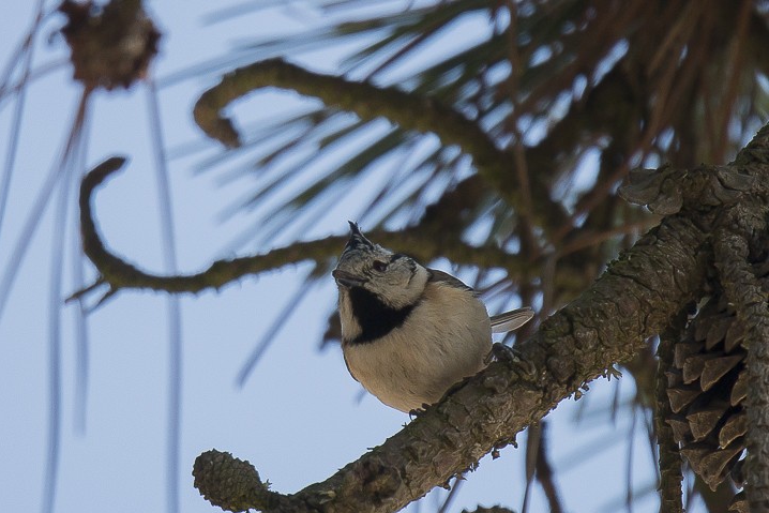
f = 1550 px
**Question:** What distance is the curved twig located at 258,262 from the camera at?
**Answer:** 0.654 metres.

